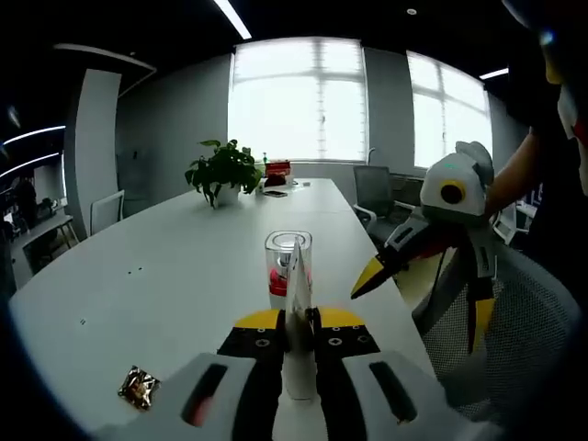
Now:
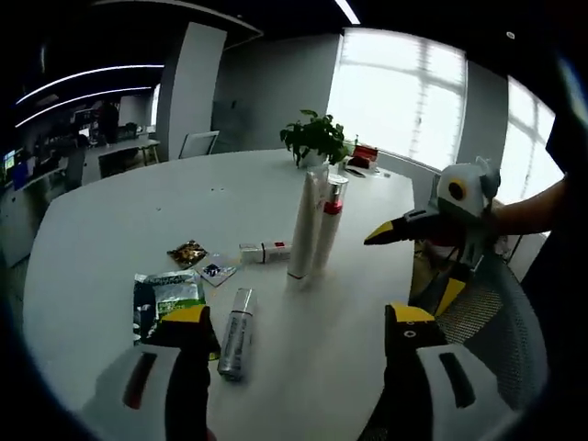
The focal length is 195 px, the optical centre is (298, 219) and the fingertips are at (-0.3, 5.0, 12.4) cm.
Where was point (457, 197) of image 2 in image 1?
[454, 200]
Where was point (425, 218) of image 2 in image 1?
[415, 236]
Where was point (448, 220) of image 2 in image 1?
[444, 228]
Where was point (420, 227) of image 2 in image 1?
[410, 249]
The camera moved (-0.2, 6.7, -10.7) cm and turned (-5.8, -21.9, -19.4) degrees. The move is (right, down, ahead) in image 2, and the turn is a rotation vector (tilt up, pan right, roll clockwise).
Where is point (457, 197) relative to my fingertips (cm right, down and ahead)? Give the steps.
Same point in image 1: (454, 200)
Lens distortion: noticeable, but triangulation still works here
Corrected for the turn = (454, 200) rotated by (5.8, 21.9, 19.4) degrees = (642, 265)
Parallax in x = 642 - 457 = 185 px
Pixels from centre = 642 - 298 = 344 px
Depth = (focal length * move right - pixels from centre * move ahead) / parallax = (195 * (-0.2) - 344 * (-10.7)) / 185 = (-39 - (-3680.8)) / 185 = 3641.8 / 185 = 19.7 cm
Right of the camera ~ 21.7 cm
Down from the camera ~ -3.1 cm
Offset = (right, down, depth) - fingertips = (21.7, -3.1, 19.7) - (-0.3, 5.0, 12.4) = (22.0, -8.1, 7.3) cm
Between the fingers? no
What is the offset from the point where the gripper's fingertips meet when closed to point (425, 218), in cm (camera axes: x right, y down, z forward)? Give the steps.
Same point in image 1: (415, 236)
Lens distortion: noticeable, but triangulation still works here
Corrected for the turn = (415, 236) rotated by (5.8, 21.9, 19.4) degrees = (533, 287)
Parallax in x = 533 - 425 = 108 px
Pixels from centre = 533 - 298 = 235 px
Depth = (focal length * move right - pixels from centre * move ahead) / parallax = (195 * (-0.2) - 235 * (-10.7)) / 108 = (-39 - (-2514.5)) / 108 = 2475.5 / 108 = 22.9 cm
Right of the camera ~ 17.7 cm
Down from the camera ~ -0.2 cm
Offset = (right, down, depth) - fingertips = (17.7, -0.2, 22.9) - (-0.3, 5.0, 12.4) = (18.0, -5.2, 10.5) cm
Between the fingers? no
